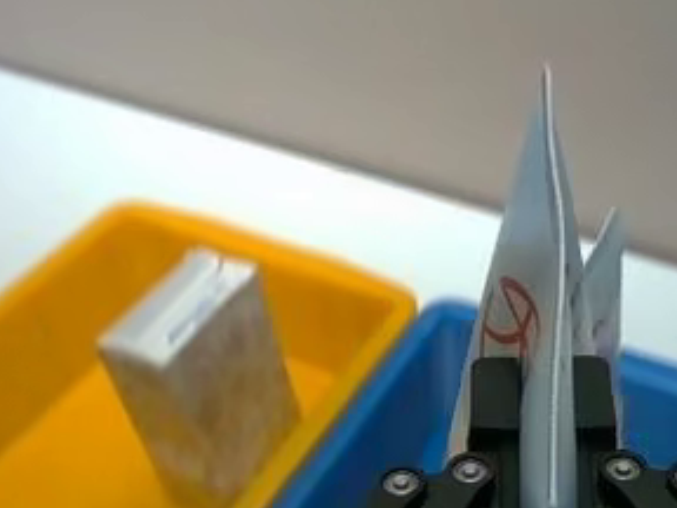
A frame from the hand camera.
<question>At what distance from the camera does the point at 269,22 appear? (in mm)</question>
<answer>569 mm</answer>
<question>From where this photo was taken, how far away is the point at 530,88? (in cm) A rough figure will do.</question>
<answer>49 cm</answer>
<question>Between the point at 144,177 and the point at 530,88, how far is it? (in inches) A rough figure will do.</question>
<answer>11 in</answer>
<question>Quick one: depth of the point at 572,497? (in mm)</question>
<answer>142 mm</answer>
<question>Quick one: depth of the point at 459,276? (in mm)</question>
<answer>529 mm</answer>
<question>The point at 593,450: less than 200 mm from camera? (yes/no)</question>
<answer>yes</answer>
